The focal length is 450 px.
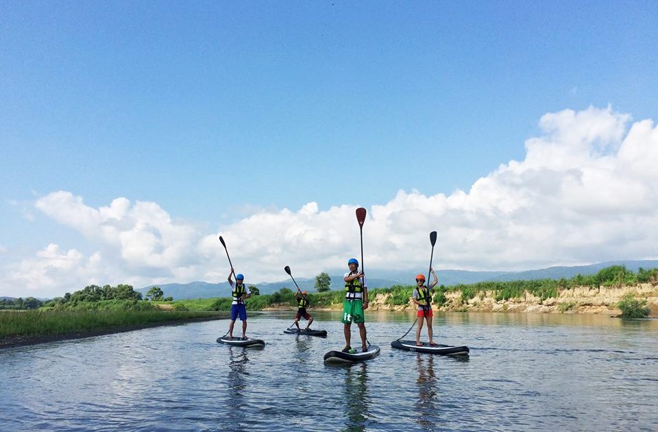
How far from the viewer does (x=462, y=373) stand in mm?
12742

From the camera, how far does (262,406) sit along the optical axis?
8930mm

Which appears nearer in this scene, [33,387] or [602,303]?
[33,387]

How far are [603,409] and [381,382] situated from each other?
191 inches

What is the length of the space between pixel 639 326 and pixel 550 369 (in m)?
21.8

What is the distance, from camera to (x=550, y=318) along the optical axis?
134 feet

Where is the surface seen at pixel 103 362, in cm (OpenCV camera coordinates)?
(-752, 487, 1494)

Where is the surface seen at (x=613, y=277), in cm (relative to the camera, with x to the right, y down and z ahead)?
(3012, 649, 4747)

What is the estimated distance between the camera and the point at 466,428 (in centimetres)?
742

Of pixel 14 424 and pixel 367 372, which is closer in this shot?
pixel 14 424

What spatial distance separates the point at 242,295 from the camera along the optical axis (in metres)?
19.8

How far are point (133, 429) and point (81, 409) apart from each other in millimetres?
2145

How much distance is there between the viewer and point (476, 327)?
30.5 m

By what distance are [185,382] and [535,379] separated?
9.13m

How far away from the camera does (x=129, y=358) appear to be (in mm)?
15906

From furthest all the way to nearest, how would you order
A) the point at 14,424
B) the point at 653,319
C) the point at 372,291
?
the point at 372,291
the point at 653,319
the point at 14,424

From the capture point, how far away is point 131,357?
52.9ft

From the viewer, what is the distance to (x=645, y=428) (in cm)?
739

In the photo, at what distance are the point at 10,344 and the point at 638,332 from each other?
104 feet

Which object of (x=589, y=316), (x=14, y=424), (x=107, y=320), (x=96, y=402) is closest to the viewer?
(x=14, y=424)

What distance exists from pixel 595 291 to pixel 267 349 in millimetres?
43290

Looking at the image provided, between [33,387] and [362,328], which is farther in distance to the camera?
[362,328]

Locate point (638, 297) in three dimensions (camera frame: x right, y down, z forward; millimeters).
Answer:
(30099, 7900, 43656)
